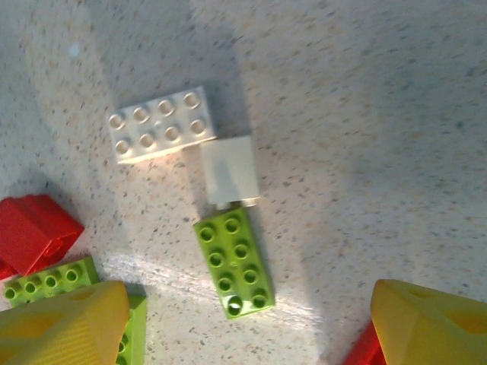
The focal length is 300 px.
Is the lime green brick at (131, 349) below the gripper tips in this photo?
yes
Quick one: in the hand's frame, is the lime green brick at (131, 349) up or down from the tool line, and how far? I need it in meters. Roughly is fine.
down: 0.11 meters
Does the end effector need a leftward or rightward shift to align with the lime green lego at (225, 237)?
left
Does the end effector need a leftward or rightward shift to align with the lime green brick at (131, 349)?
left
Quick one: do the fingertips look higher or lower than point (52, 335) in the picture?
higher
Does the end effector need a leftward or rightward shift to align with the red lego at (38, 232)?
left
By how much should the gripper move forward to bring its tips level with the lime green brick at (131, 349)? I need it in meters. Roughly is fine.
0.06 meters
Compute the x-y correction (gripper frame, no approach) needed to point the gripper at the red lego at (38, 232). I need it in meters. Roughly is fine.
left: 0.13 meters, down: 0.03 meters
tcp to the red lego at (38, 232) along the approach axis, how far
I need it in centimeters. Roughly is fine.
8 centimeters
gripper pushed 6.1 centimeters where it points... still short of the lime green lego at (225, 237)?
yes
